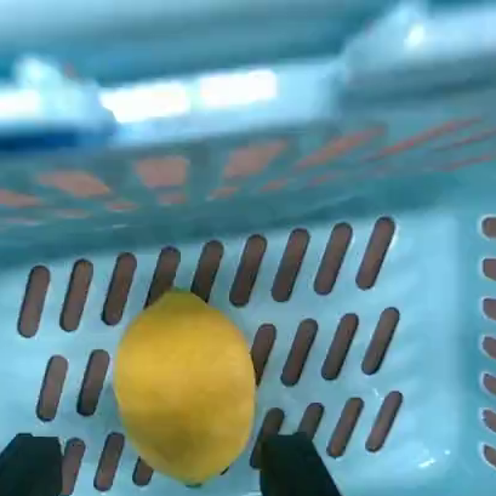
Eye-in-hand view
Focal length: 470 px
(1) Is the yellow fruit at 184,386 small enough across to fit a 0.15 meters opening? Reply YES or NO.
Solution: YES
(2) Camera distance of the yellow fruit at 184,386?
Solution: Close to 19.0 centimeters.
